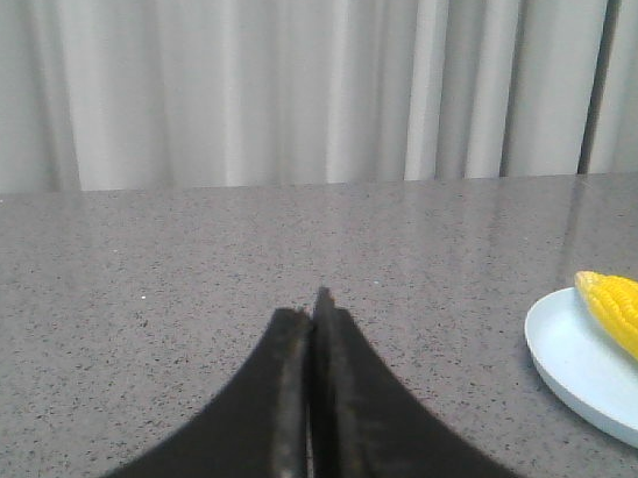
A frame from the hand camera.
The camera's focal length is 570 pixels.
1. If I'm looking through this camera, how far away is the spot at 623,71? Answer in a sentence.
Along the camera's viewing axis, the spot at 623,71 is 75.4 centimetres out.
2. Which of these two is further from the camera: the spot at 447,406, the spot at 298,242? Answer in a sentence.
Of the spot at 447,406 and the spot at 298,242, the one farther from the camera is the spot at 298,242.
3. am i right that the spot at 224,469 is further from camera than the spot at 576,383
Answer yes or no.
no
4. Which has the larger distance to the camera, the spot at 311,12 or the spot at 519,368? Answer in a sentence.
Measured from the camera, the farther of the spot at 311,12 and the spot at 519,368 is the spot at 311,12.
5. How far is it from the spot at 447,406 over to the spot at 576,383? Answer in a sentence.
The spot at 447,406 and the spot at 576,383 sit about 9.0 centimetres from each other.
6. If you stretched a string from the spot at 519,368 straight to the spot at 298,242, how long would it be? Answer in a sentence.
The spot at 519,368 and the spot at 298,242 sit about 25.9 centimetres from each other.
